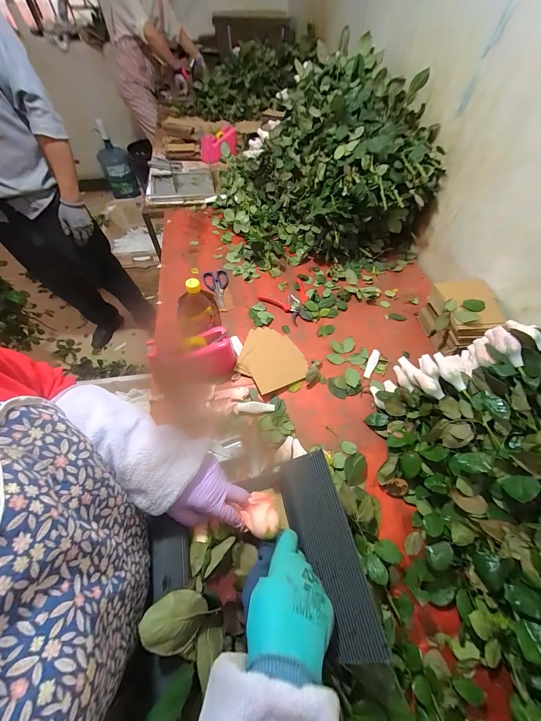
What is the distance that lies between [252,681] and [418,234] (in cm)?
112.9

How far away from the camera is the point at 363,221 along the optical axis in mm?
815

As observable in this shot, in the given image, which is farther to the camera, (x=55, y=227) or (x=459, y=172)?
(x=55, y=227)

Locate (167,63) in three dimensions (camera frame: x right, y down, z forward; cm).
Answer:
(-55.9, -161.2, 140.1)

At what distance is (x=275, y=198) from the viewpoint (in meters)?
1.024

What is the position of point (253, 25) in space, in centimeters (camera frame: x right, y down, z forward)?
(-9.6, -192.1, 148.3)

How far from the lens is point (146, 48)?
4.579 feet

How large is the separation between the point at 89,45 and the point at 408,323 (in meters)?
2.500

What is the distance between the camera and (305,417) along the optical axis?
0.608m

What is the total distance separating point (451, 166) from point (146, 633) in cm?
115.4

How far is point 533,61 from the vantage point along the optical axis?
1.588 ft

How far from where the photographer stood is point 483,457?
0.431 m

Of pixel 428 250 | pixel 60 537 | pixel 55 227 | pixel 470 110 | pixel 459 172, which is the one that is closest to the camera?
pixel 60 537

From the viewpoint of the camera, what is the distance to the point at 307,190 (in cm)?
87.8

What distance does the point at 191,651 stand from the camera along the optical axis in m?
0.282

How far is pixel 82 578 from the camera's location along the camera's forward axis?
0.214 meters

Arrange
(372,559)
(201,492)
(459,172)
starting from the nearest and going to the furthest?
(201,492) → (372,559) → (459,172)

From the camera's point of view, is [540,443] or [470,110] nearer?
[540,443]

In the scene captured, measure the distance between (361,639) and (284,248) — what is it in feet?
3.061

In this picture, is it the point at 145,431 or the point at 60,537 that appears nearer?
the point at 60,537

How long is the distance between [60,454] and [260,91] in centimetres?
202.5

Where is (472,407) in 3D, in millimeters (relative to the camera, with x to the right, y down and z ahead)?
(378, 89, 485)

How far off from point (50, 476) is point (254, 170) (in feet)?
3.961
